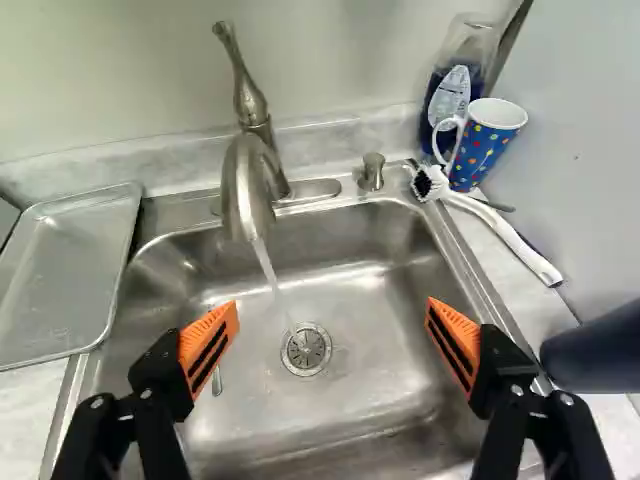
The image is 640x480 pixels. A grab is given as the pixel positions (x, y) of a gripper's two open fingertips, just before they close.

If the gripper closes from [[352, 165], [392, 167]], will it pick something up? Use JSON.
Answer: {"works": true}

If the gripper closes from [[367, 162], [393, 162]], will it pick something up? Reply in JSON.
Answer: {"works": false, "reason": "slips"}

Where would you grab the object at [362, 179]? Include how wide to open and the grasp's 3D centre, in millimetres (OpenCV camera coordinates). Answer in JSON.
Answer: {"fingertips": [[356, 170], [388, 174]], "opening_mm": 62, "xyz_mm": [85, -153, 470]}

